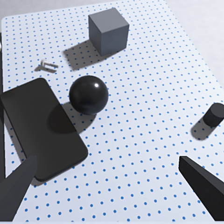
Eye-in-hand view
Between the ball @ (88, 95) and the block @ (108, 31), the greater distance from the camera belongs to the block.
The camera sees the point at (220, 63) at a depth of 145 centimeters.
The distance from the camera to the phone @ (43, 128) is 32 centimeters.
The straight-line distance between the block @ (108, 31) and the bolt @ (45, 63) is 12 centimeters.
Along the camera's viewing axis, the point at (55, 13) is 47 centimeters out.
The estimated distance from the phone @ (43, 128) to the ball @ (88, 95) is 8 centimeters.
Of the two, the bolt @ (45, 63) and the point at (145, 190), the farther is the bolt @ (45, 63).
